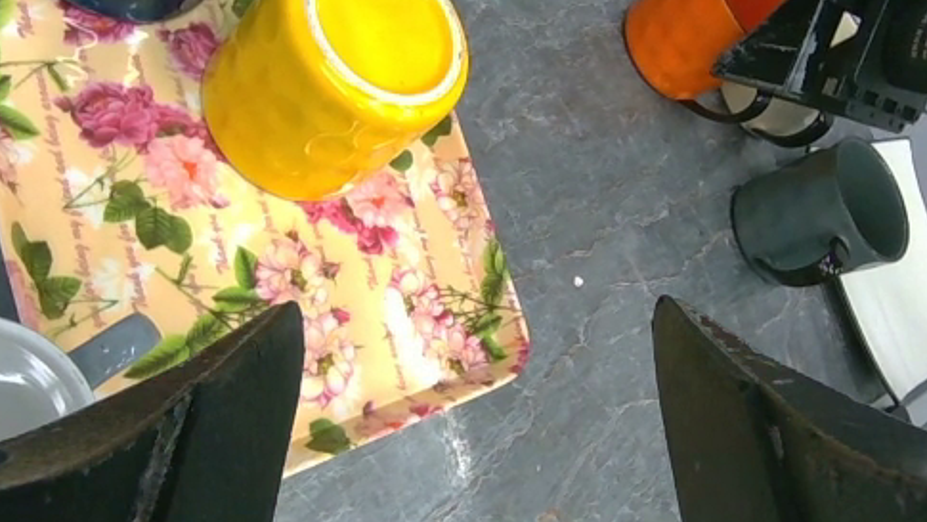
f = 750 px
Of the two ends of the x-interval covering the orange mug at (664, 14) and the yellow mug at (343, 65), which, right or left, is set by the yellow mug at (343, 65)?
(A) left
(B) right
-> (A)
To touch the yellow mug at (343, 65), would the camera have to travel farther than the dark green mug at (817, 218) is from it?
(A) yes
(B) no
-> (B)
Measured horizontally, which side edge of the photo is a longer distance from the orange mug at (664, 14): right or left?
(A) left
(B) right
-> (A)
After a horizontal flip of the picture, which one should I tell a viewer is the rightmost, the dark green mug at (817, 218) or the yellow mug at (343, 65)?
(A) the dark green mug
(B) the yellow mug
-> (B)
